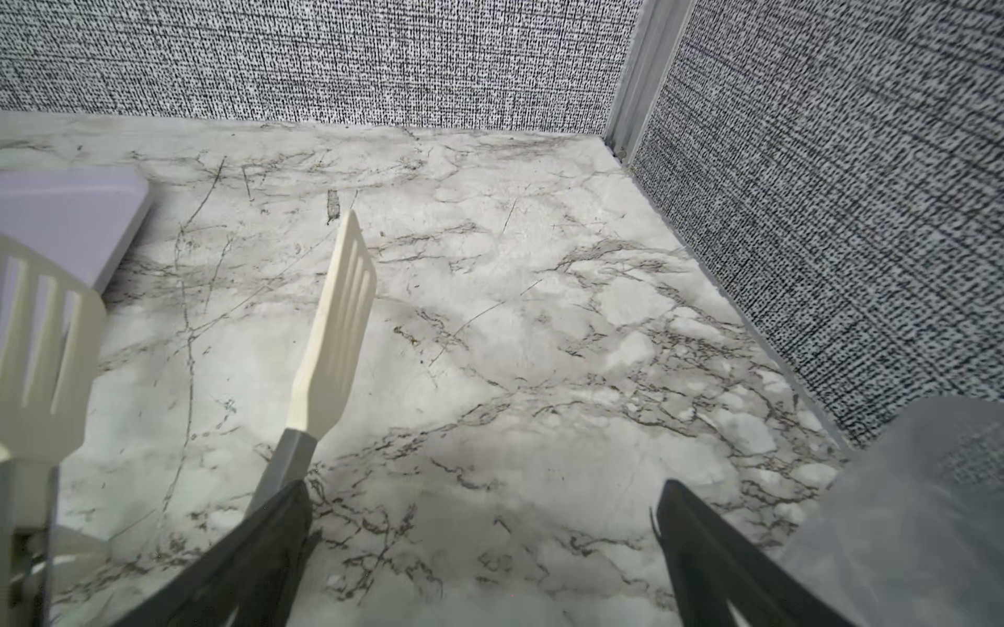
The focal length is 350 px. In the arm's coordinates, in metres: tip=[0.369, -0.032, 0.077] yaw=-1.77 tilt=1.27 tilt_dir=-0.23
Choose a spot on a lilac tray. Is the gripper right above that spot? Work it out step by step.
Lilac tray: pixel (75, 214)
Going straight down, the gripper lands at: (476, 565)
Gap right in the image ~ -0.285 m
Gap up in the image ~ 0.179 m
Image right, in the arm's axes = (cos(yaw), sin(yaw)) = (cos(-1.77), sin(-1.77)) = (-0.198, -0.980)
Image up, in the arm's axes = (-sin(yaw), cos(yaw)) = (0.980, -0.198)
Move = gap right * image right + gap up * image up = -0.285 * (-0.198, -0.980) + 0.179 * (0.980, -0.198) = (0.232, 0.244) m
New position = tip + move = (0.369, -0.032) + (0.232, 0.244) = (0.601, 0.212) m
Distance to move = sqrt(0.232**2 + 0.244**2) = 0.337 m
Lined up (within 0.02 m)? 0.337 >= 0.02, so no
